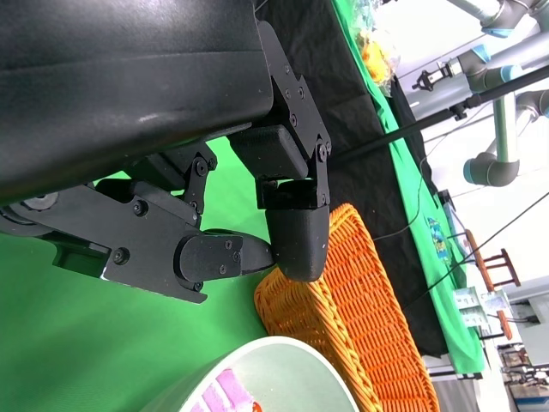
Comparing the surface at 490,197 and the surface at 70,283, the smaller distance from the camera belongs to the surface at 70,283.
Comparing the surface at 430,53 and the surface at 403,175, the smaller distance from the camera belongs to the surface at 403,175.
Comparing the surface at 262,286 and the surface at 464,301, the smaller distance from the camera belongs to the surface at 262,286.
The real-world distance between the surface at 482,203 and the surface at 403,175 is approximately one thousand two hundred thirty-eight millimetres.
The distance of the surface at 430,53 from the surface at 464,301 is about one thousand one hundred fifteen millimetres.
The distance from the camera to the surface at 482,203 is one thousand eight hundred forty-four millimetres.
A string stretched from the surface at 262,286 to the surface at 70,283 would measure one hundred seventy-eight millimetres.
